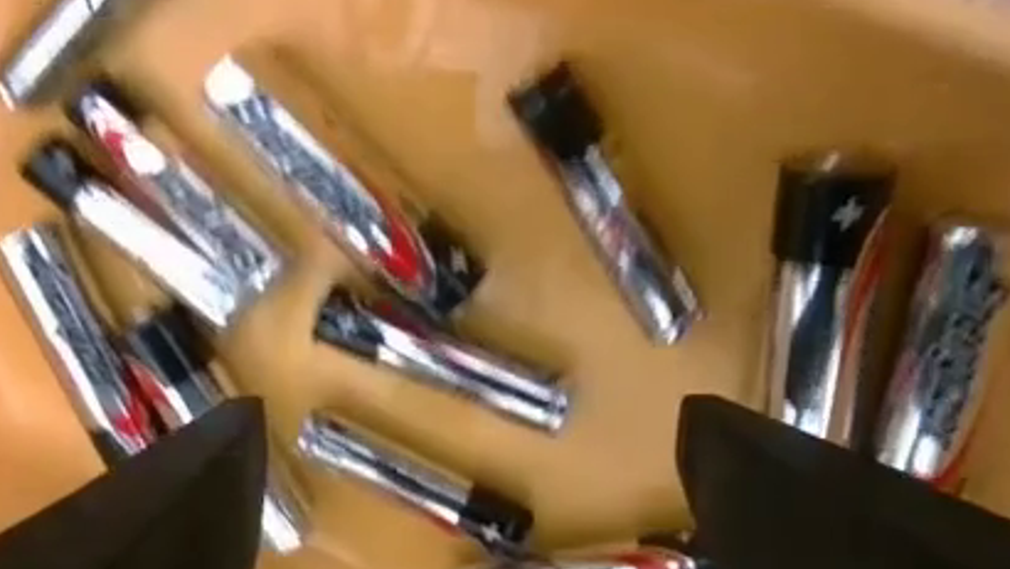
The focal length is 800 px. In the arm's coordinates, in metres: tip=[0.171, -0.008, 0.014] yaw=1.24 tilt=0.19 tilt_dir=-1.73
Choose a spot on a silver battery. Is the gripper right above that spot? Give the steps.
Silver battery: pixel (974, 264)
Going straight down, the gripper lands at: (493, 357)
Gap right in the picture: about 0.068 m
Gap up in the picture: about 0.021 m
Picture right, in the arm's axes = (cos(yaw), sin(yaw)) = (cos(1.24), sin(1.24)) = (0.325, 0.946)
Picture up, in the arm's axes = (-sin(yaw), cos(yaw)) = (-0.946, 0.325)
Move = gap right * picture right + gap up * picture up = 0.068 * (0.325, 0.946) + 0.021 * (-0.946, 0.325) = (0.002, 0.071) m
Goal = tip + move = (0.171, -0.008) + (0.002, 0.071) = (0.173, 0.063) m
Length of the move = sqrt(0.002^2 + 0.071^2) = 0.071 m
Lined up (within 0.02 m)? 0.071 >= 0.02, so no
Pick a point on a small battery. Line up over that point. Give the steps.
Small battery: pixel (476, 511)
Going straight down, the gripper lands at: (493, 357)
Gap right in the picture: about -0.002 m
Gap up in the picture: about -0.028 m
Picture right, in the arm's axes = (cos(yaw), sin(yaw)) = (cos(1.24), sin(1.24)) = (0.325, 0.946)
Picture up, in the arm's axes = (-sin(yaw), cos(yaw)) = (-0.946, 0.325)
Move = gap right * picture right + gap up * picture up = -0.002 * (0.325, 0.946) + (-0.028) * (-0.946, 0.325) = (0.026, -0.011) m
Goal = tip + move = (0.171, -0.008) + (0.026, -0.011) = (0.197, -0.019) m
Length of the move = sqrt(0.026^2 + (-0.011)^2) = 0.028 m
Already lined up (within 0.02 m)? 0.028 >= 0.02, so no
